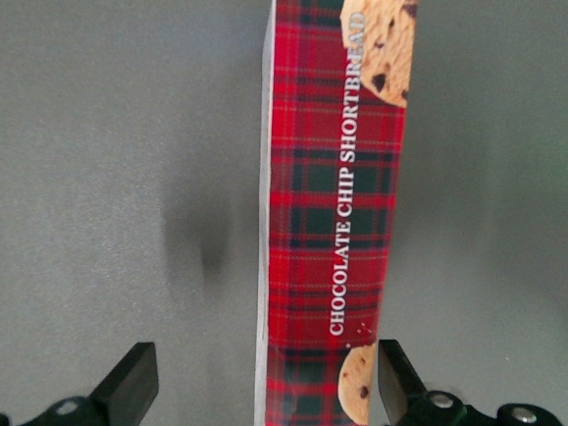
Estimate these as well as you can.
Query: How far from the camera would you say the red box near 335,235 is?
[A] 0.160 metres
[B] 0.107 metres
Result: B
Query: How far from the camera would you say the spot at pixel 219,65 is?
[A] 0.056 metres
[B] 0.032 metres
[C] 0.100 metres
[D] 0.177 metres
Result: D
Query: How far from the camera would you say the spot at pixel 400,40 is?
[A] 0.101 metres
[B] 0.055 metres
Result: A
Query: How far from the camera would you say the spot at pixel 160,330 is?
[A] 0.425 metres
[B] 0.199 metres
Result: B
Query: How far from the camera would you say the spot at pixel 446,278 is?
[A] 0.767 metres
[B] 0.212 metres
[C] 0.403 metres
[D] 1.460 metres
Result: B
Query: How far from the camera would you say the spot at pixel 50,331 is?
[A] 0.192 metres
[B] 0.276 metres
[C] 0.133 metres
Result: A
